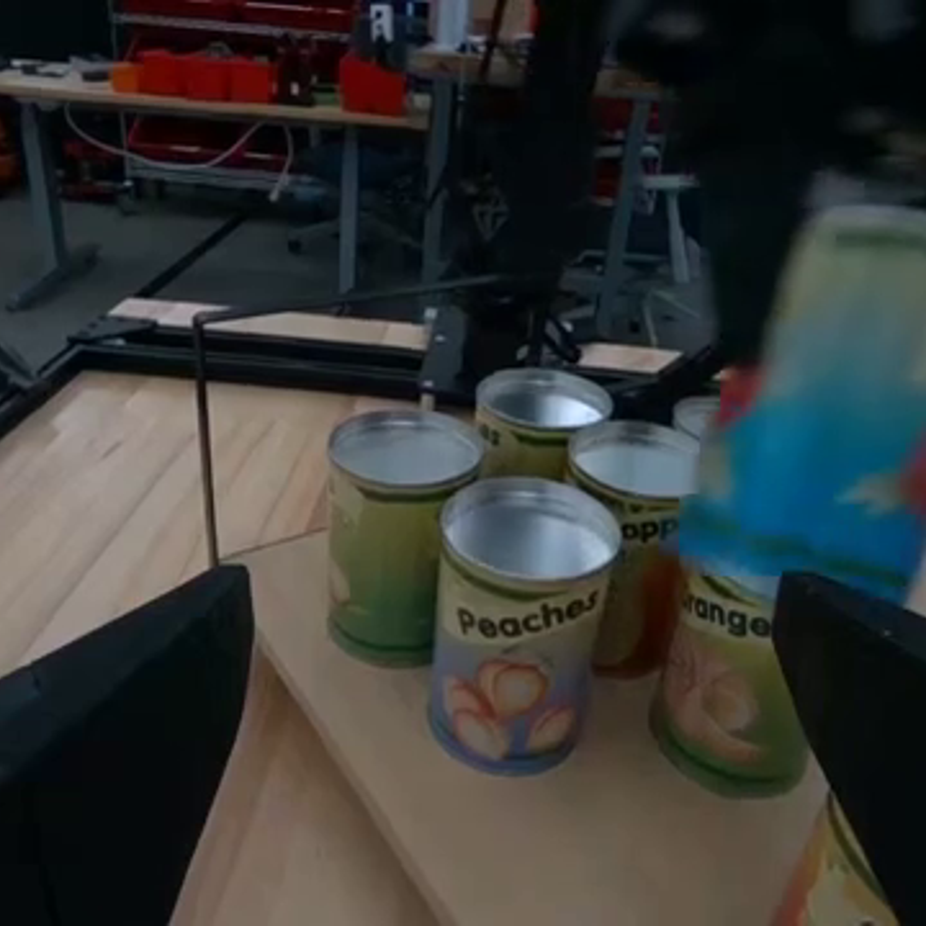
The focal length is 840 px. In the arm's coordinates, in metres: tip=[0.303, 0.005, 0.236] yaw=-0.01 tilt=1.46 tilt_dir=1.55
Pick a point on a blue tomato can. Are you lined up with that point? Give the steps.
Blue tomato can: at (860, 410)
Going straight down, the gripper lands: below the image
Gap right in the image ≈ 0.086 m
Gap up in the image ≈ 0.096 m
Image right, in the arm's axes = (cos(yaw), sin(yaw)) = (cos(-0.01), sin(-0.01)) = (1.000, -0.010)
Image up, in the arm's axes = (-sin(yaw), cos(yaw)) = (0.010, 1.000)
Move = gap right × image right + gap up × image up = 0.086 × (1.000, -0.010) + 0.096 × (0.010, 1.000) = (0.087, 0.095) m
New position = tip + move = (0.303, 0.005) + (0.087, 0.095) = (0.390, 0.100) m
Length of the move = √(0.087² + 0.095²) = 0.129 m
Lined up (within 0.02 m)? 0.129 ≥ 0.02, so no
